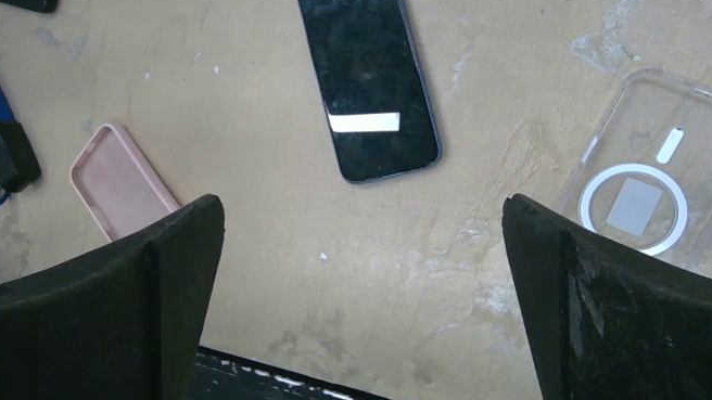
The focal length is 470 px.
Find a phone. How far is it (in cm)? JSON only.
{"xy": [351, 2], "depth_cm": 31.2}
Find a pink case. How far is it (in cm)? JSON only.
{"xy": [124, 194], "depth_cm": 41.0}
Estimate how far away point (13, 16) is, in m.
0.444
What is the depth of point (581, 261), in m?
0.095
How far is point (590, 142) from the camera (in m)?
0.273
